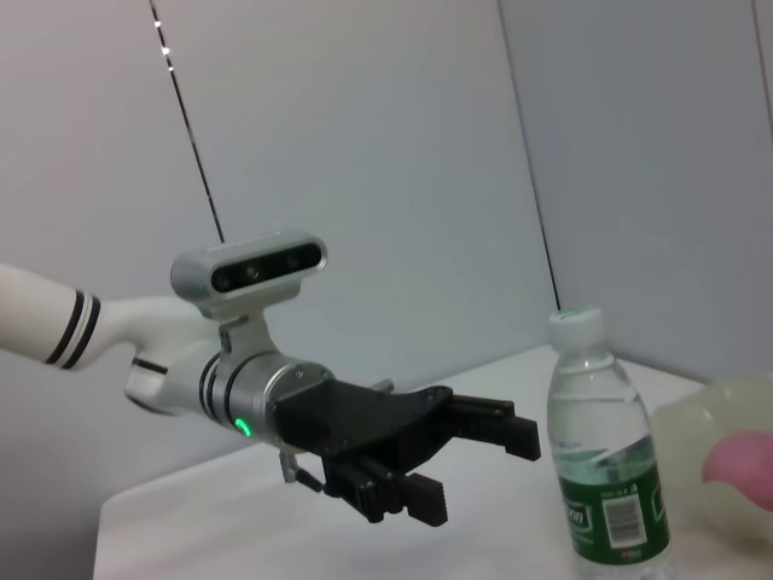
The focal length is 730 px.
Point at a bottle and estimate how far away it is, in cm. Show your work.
Pixel: (602, 450)
Endpoints: (553, 457), (650, 438)
Size in pixels = √((650 − 553)² + (457 − 438)²) = 99 px
True size ≈ 5.5 cm
Depth = focal length × true size / size in pixels = 730 × 5.5 / 99 = 40.6 cm
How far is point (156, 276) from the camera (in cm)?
83.6
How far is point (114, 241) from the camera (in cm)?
81.8
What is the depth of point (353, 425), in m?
0.398
